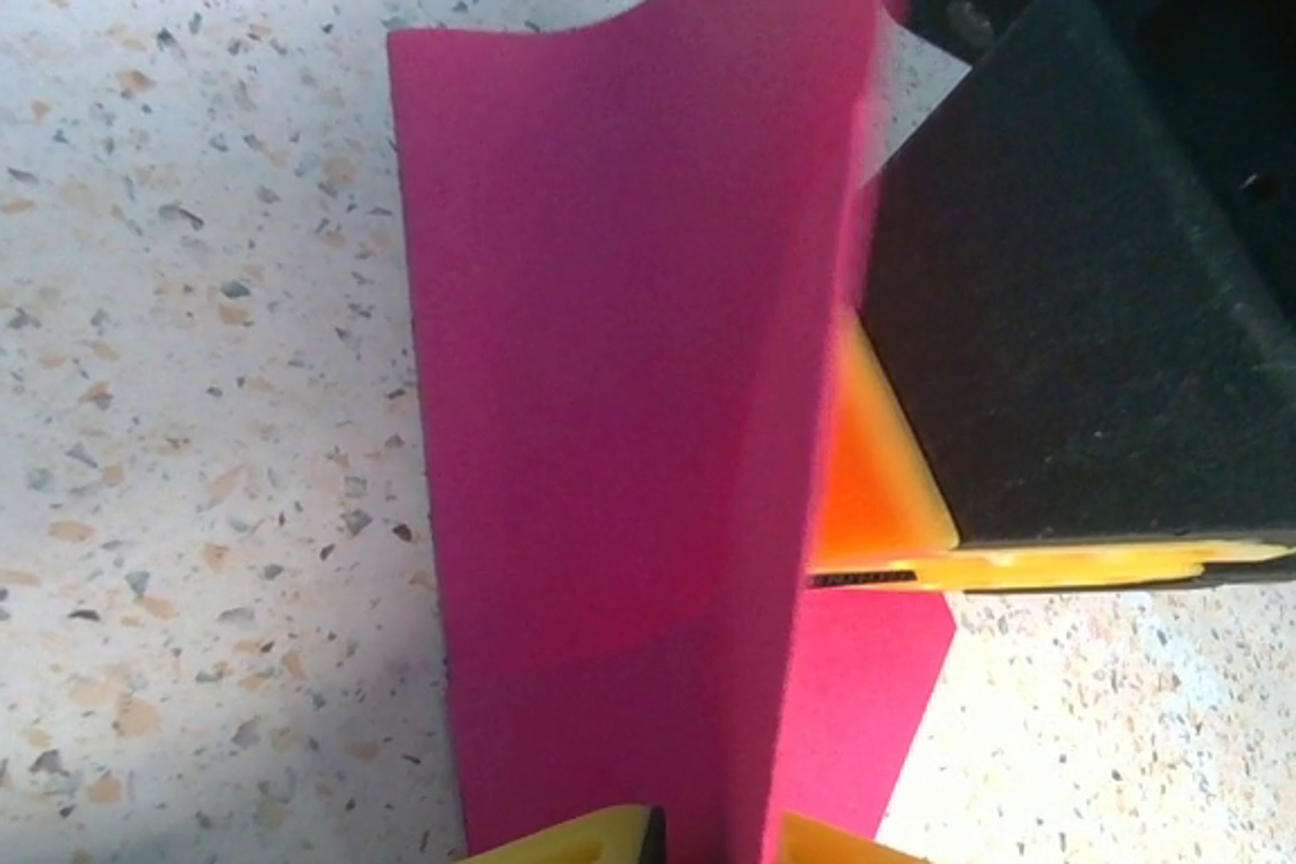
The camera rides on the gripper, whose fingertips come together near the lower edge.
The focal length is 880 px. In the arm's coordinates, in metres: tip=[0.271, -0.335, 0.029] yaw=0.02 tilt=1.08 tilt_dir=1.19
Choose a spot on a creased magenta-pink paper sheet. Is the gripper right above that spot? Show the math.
Creased magenta-pink paper sheet: at (556, 345)
Spot straight below the gripper: (695, 851)
Offset right in the picture ~ -0.015 m
Offset up in the picture ~ 0.070 m
Picture right, in the arm's axes = (cos(yaw), sin(yaw)) = (cos(0.02), sin(0.02)) = (1.000, 0.020)
Picture up, in the arm's axes = (-sin(yaw), cos(yaw)) = (-0.020, 1.000)
Move = offset right * picture right + offset up * picture up = -0.015 * (1.000, 0.020) + 0.070 * (-0.020, 1.000) = (-0.016, 0.070) m
Target = tip + move = (0.271, -0.335) + (-0.016, 0.070) = (0.255, -0.265) m
Distance to move = sqrt((-0.016)**2 + 0.070**2) = 0.072 m
Lined up (within 0.02 m)? 0.072 >= 0.02, so no
